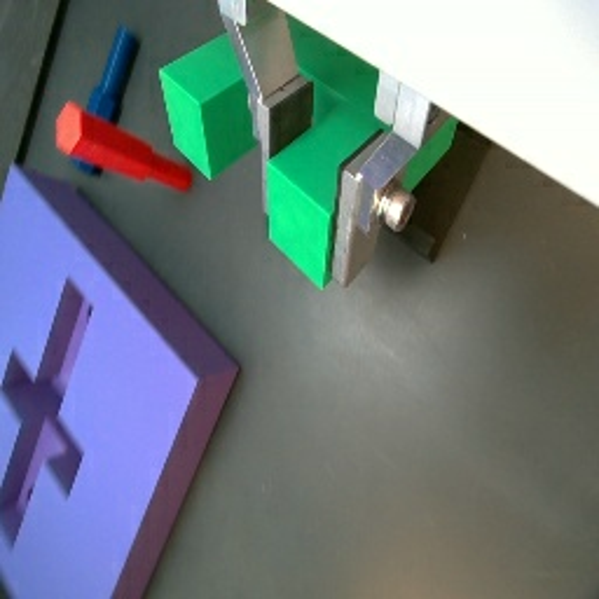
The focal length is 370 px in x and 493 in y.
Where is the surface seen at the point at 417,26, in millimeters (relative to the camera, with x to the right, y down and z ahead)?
(24, -40, 70)

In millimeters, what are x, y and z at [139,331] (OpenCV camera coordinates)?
(-104, 15, 249)

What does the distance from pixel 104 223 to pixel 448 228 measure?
0.28 meters

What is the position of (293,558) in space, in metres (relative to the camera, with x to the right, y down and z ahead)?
(0.001, 0.138, 0.261)

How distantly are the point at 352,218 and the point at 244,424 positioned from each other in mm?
189

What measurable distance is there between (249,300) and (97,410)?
126 mm

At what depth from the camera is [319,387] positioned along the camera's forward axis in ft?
0.83

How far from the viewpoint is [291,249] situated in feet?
0.50

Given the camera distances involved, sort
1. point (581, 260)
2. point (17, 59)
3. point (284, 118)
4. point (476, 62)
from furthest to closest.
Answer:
point (17, 59), point (581, 260), point (284, 118), point (476, 62)

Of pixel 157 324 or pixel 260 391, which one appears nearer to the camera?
pixel 157 324

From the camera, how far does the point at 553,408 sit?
200 millimetres

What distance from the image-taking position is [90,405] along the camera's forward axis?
0.27 metres

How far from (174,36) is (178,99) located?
17.5 cm

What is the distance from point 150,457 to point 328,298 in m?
0.14

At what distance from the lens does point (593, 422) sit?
7.59 inches

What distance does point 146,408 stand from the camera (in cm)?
24.7

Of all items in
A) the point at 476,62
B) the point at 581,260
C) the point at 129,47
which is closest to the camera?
the point at 476,62

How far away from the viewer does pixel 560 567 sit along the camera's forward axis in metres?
0.20

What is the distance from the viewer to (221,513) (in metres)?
0.29

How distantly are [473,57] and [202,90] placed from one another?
127 millimetres

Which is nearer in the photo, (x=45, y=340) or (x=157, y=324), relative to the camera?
(x=157, y=324)

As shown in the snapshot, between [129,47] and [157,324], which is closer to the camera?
[157,324]

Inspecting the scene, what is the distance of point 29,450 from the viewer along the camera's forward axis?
320 mm
